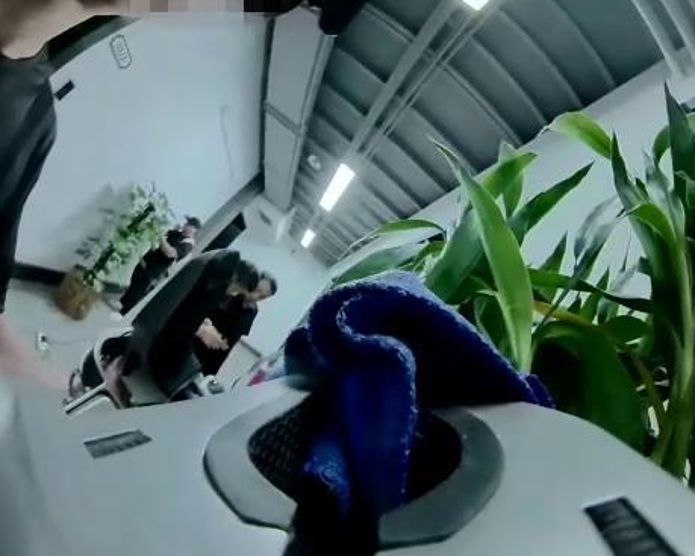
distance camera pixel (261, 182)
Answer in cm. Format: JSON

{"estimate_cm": 503}

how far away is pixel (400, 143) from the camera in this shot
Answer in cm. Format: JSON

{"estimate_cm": 236}

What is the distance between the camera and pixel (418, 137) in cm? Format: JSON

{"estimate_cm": 215}

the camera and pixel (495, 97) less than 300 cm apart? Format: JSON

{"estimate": true}

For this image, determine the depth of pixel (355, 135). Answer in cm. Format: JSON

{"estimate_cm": 263}

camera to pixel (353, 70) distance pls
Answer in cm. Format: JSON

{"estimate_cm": 184}

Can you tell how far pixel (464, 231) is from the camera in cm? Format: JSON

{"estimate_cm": 22}

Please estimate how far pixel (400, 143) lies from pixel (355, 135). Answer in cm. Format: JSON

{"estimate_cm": 65}

